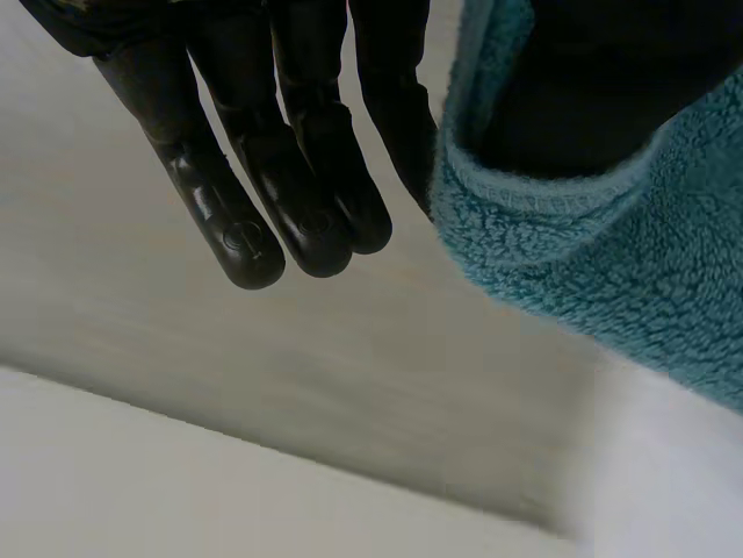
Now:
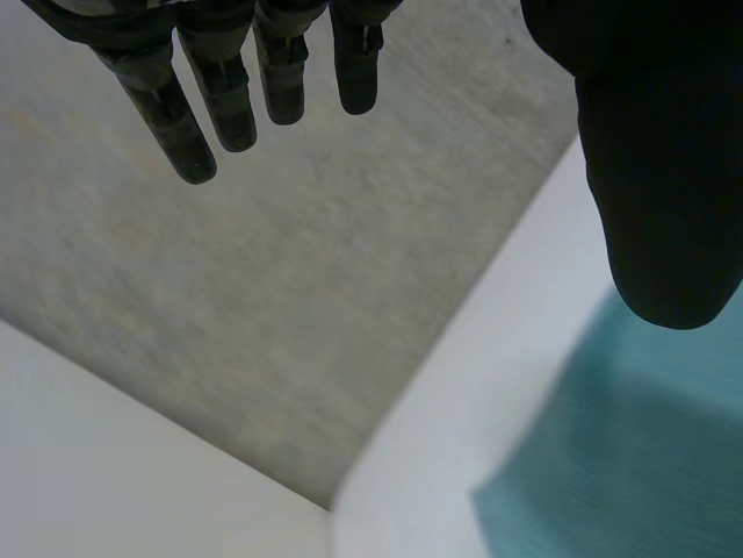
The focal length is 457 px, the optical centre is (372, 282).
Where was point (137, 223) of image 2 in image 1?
[272, 292]
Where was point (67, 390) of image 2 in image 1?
[265, 473]
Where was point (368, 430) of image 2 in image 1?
[560, 432]
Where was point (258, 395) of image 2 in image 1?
[437, 426]
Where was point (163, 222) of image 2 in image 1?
[296, 283]
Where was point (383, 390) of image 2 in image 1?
[565, 387]
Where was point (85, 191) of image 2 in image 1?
[215, 275]
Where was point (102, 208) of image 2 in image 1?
[236, 287]
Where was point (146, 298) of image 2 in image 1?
[303, 361]
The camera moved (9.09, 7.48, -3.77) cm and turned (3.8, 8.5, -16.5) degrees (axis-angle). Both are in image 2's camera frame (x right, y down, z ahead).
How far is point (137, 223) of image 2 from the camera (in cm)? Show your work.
Match in image 1: (272, 292)
Lens distortion: small
Without the rotation = (272, 292) rotated by (-3.8, -8.5, 16.5) degrees = (196, 283)
Shift in y = 283 - 223 = 60 px
Pixels from centre = 283 - 282 = 1 px
Depth = (focal length * move down - pixels from centre * move ahead) / shift = (457 * 7.48 - 1 * (-3.77)) / 60 = (3418.36 - (-3.77)) / 60 = 3422.13 / 60 = 57.0 cm
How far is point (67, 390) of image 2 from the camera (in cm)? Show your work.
Match in image 1: (265, 473)
Lens distortion: small
Without the rotation = (265, 473) rotated by (-3.8, -8.5, 16.5) degrees = (127, 469)
Shift in y = 469 - 390 = 79 px
Pixels from centre = 469 - 282 = 187 px
Depth = (focal length * move down - pixels from centre * move ahead) / shift = (457 * 7.48 - 187 * (-3.77)) / 79 = (3418.36 - (-704.99)) / 79 = 4123.35 / 79 = 52.2 cm
